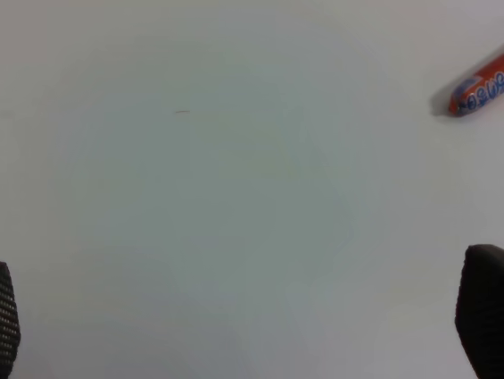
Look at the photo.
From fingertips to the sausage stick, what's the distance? Measured at the fingertips, my distance to the sausage stick is 39.1 cm.
